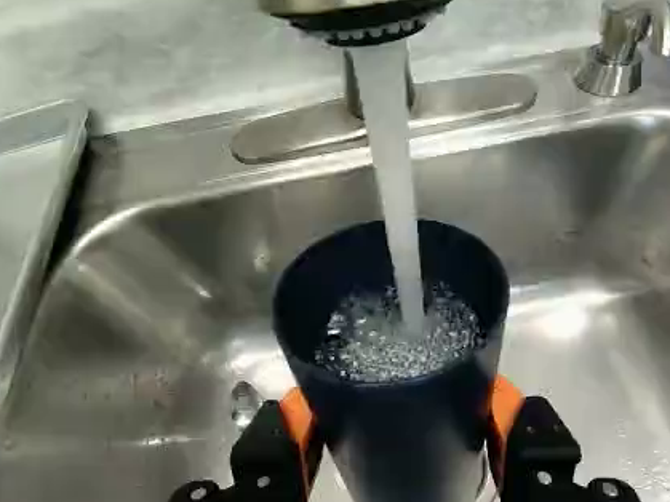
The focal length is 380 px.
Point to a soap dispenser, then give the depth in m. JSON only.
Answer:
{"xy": [622, 45], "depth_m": 0.287}

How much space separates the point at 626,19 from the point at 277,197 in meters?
0.296

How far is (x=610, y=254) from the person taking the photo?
1.223ft

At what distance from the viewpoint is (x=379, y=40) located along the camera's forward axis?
8.6cm

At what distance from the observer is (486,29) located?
366mm

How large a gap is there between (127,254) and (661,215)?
0.471m

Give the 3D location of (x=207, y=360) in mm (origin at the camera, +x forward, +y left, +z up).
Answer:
(429, 137, -120)

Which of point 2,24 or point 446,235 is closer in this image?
point 446,235

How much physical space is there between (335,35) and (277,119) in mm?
296

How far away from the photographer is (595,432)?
12.67 inches

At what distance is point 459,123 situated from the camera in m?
0.316

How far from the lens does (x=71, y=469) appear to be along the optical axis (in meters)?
0.271

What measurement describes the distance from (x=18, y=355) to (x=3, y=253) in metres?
0.115

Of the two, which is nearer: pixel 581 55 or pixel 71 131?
pixel 581 55

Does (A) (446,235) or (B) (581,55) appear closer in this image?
(A) (446,235)

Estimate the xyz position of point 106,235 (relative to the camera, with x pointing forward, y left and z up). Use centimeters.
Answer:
(34.0, 17.7, 0.9)

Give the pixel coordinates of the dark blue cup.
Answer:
[410,466]

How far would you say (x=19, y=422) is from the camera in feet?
0.825

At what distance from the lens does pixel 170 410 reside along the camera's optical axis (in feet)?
1.216
